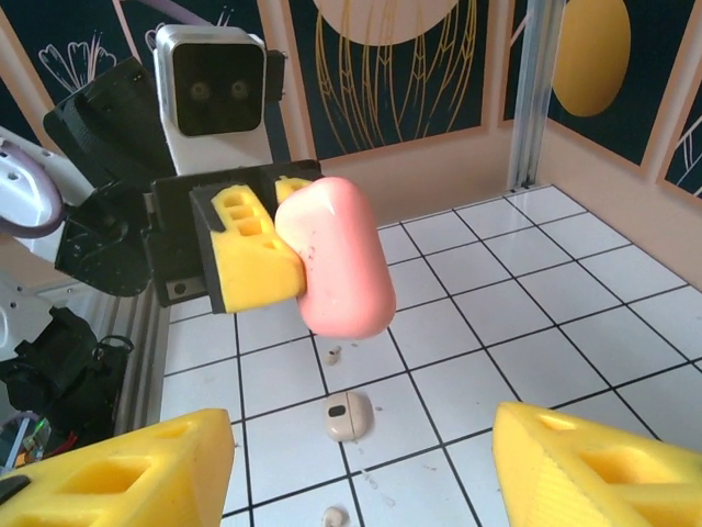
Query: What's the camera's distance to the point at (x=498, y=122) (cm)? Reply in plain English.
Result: The range from the camera to the point at (x=498, y=122) is 79.4 centimeters.
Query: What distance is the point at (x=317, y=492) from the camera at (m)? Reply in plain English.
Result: The point at (x=317, y=492) lies at roughly 0.422 meters from the camera.
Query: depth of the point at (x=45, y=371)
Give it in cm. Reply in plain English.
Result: The depth of the point at (x=45, y=371) is 42.5 centimeters.
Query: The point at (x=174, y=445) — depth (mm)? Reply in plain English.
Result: The range from the camera to the point at (x=174, y=445) is 73 millimeters.
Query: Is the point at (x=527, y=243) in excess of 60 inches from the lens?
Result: Nope.
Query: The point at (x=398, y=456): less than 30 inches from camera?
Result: Yep.
